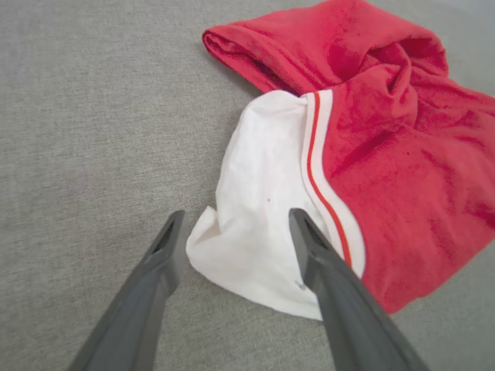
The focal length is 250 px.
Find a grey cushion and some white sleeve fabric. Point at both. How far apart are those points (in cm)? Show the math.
Grey cushion: at (78, 103), depth ≈ 16.3 cm
White sleeve fabric: at (240, 248), depth ≈ 12.6 cm
Offset across the image ≈ 13.5 cm
Depth offset = 16.3 - 12.6 = 3.7 cm
Distance = sqrt(offset across the image^2 + depth offset^2) = sqrt(13.5^2 + 3.7^2) = 14.0 cm
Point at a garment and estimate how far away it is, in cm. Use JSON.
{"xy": [417, 148], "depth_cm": 16.3}
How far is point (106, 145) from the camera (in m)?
0.154
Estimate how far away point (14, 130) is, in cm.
14.7
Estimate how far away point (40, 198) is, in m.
0.134
